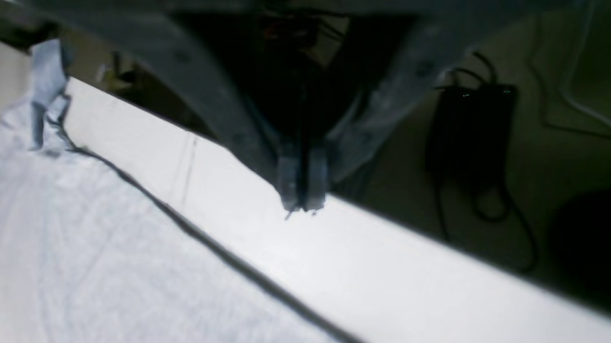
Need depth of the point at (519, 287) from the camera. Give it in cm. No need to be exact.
12 cm.
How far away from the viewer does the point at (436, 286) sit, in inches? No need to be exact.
I'd say 5 in.
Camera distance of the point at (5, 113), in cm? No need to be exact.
48 cm, roughly.
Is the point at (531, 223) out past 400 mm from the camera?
Yes.
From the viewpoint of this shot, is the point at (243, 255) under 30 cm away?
Yes.
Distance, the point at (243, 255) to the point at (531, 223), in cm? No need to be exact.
Somewhere around 79 cm.
